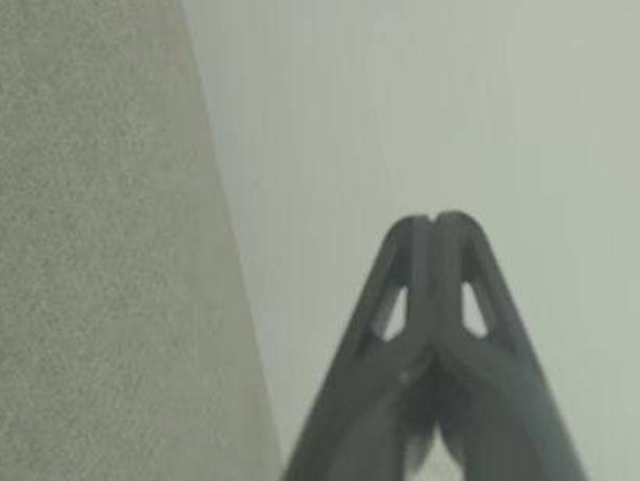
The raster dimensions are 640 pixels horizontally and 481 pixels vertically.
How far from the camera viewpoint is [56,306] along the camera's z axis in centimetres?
27.2

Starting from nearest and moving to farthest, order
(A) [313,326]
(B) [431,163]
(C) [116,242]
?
(C) [116,242] < (B) [431,163] < (A) [313,326]

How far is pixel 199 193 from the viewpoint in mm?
400

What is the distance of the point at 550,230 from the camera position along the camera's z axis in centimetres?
69.6

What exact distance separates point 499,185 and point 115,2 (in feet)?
1.44

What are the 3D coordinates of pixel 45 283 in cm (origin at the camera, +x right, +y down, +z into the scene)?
(-8.6, 1.3, 26.5)

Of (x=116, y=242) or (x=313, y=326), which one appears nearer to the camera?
(x=116, y=242)

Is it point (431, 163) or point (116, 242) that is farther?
point (431, 163)

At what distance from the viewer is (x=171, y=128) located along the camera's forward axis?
36.4 centimetres

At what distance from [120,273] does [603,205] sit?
19.27 inches

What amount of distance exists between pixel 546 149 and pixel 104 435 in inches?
18.11

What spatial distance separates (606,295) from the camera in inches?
28.91

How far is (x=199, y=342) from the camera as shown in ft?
1.32

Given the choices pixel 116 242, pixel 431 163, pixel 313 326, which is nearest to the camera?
pixel 116 242

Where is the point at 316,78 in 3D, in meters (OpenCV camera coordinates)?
(-0.003, -0.135, 0.633)

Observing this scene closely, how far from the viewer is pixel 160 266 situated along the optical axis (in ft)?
1.16

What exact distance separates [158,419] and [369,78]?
1.185 feet

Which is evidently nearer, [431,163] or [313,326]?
[431,163]

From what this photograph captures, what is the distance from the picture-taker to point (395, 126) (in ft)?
2.13

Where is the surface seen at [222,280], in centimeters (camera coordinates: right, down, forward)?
(-5.2, 2.1, 43.5)

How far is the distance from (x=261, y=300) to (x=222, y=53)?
26.7cm

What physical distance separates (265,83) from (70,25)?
1.228 feet

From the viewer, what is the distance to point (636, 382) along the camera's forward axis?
803 millimetres
